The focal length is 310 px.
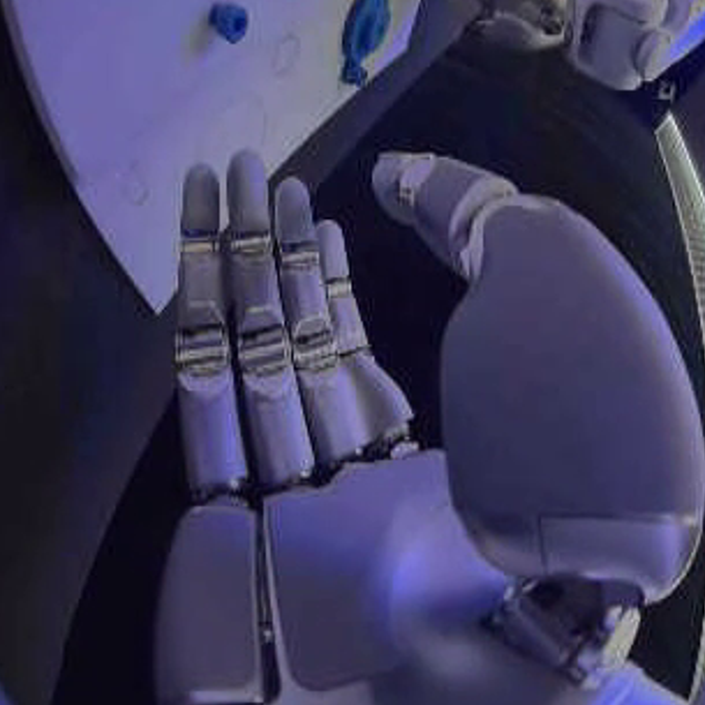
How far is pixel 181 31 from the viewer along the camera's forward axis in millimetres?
93

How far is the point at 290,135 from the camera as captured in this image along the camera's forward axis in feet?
0.767

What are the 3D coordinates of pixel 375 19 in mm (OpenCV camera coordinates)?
(8, -225, 202)

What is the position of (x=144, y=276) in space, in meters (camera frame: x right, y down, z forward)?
(-0.128, -0.030, 0.168)

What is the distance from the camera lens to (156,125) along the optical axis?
116 mm

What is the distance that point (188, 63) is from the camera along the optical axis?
4.26 inches

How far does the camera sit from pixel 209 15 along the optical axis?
99 mm

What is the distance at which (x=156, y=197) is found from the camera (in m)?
0.144

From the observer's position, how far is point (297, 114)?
22.3 cm

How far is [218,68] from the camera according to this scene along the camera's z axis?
12.6 cm

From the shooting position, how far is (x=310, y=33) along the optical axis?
6.68 inches
